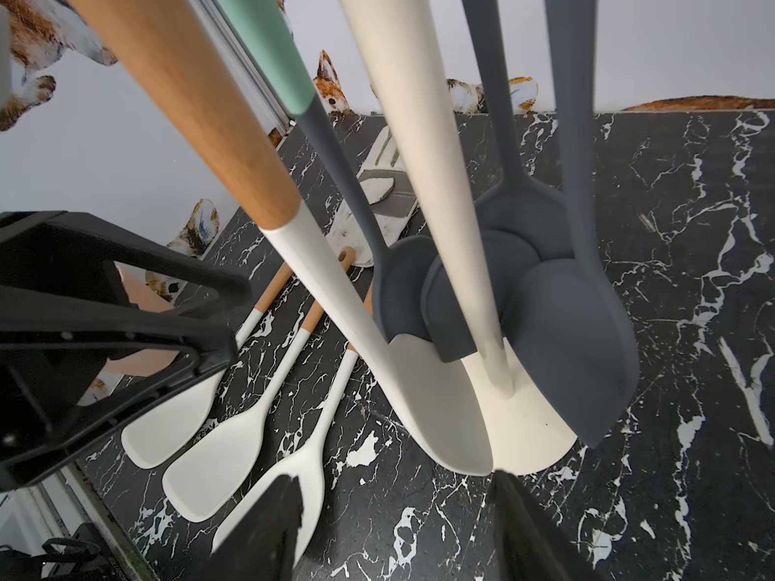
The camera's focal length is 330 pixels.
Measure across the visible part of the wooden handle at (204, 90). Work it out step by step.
Actual size ≈ 1.4 cm
Edge pixels: (170, 119), (227, 71)
Size in pixels = √((227 − 170)² + (119 − 71)²) = 75 px
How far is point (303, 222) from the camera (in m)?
0.09
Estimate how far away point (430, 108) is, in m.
0.09
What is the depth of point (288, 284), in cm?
51.0
